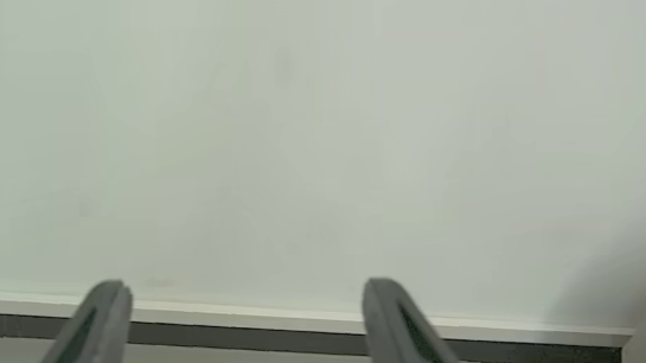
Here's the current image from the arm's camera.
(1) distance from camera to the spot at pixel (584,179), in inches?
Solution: Roughly 27.4 inches.
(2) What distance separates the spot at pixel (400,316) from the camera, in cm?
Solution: Roughly 9.5 centimeters.
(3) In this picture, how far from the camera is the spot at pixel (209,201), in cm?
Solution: Roughly 63.3 centimeters.
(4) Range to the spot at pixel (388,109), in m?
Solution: Roughly 0.617 meters.
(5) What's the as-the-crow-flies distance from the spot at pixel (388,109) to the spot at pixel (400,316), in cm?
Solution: Roughly 53.3 centimeters.
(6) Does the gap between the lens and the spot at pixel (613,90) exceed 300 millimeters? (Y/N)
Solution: Y.
